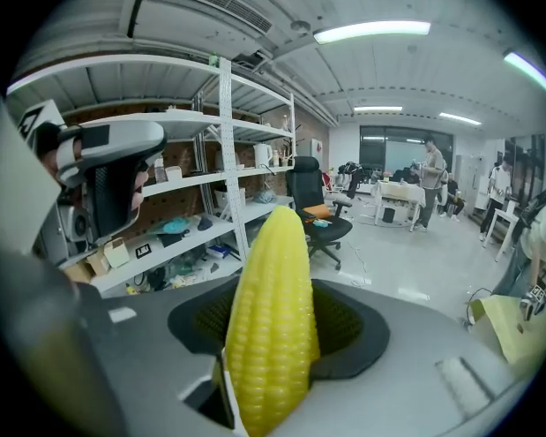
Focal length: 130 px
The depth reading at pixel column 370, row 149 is three hundred thirty centimetres.
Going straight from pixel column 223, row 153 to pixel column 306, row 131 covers two hundred eighty-five centimetres.
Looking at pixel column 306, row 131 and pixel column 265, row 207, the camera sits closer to pixel column 265, row 207.
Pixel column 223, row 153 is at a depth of eighty-eight centimetres.
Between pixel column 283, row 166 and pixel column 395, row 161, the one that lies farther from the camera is pixel column 395, row 161.
